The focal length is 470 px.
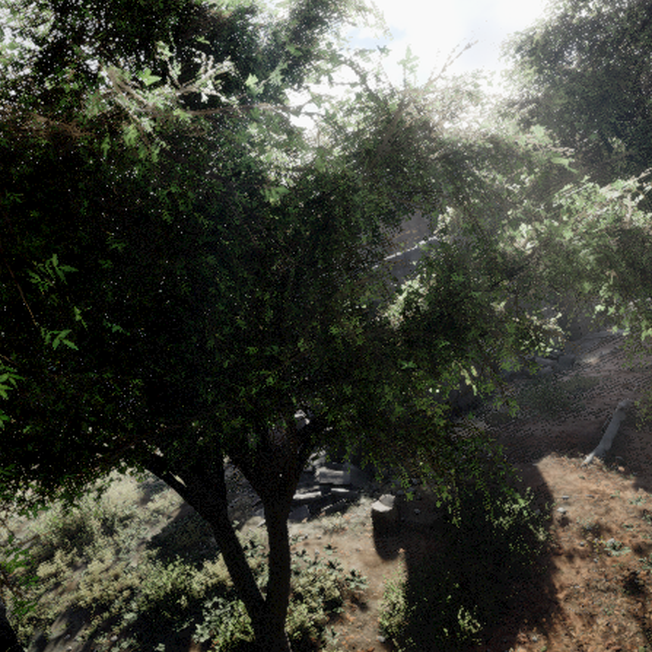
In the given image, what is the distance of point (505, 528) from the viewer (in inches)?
299

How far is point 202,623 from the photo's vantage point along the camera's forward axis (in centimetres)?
739

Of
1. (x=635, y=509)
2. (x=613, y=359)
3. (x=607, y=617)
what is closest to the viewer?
(x=607, y=617)

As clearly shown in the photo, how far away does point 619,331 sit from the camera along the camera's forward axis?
65.8 ft

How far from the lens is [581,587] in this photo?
22.3 ft

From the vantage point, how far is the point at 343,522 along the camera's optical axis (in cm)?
923

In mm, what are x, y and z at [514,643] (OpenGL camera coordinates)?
(2594, -4424, -6269)

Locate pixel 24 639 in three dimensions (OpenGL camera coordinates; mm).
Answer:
(-5540, -5768, -7865)

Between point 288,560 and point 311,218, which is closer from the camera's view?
point 311,218

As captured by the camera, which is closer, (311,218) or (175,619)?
(311,218)

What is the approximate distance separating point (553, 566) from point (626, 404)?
4.74 meters

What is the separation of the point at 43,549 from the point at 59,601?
2.48 m

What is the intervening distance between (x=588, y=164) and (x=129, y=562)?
12.9m

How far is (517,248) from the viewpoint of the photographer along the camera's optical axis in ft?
14.3

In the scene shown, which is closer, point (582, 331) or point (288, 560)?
point (288, 560)

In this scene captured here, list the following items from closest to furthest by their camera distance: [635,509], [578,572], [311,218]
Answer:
[311,218], [578,572], [635,509]

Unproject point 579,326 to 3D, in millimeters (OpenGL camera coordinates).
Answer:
(10900, -126, -20787)

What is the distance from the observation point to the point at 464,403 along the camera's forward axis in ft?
45.1

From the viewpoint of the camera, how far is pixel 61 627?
7.97m

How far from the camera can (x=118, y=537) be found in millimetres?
10516

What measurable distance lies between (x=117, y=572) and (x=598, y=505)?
9067 mm

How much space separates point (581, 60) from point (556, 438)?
735cm

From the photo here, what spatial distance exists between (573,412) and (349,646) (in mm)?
7878
